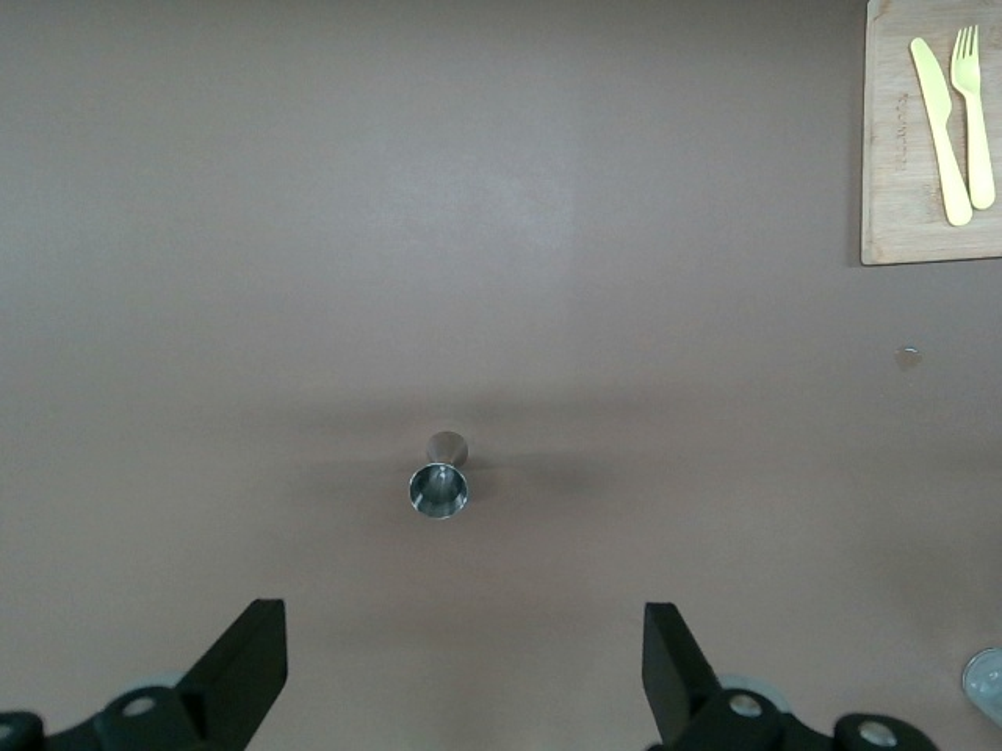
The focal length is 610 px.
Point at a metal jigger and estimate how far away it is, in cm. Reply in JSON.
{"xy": [440, 496], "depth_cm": 50.9}
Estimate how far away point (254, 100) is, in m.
0.54
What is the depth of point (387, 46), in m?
0.53
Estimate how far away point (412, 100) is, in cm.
54.0
